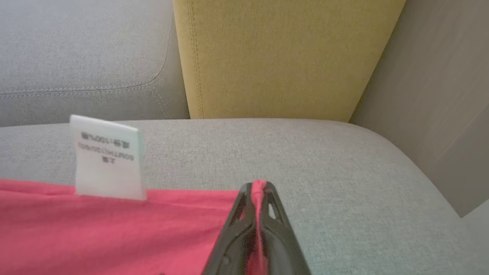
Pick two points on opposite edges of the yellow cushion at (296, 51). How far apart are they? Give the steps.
Real size ≈ 29.2 cm
Endpoints: (179, 51), (381, 51)
Size in the image = 381 − 179 = 202 px
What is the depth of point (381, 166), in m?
0.25
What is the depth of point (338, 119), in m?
0.42
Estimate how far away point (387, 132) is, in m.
0.39
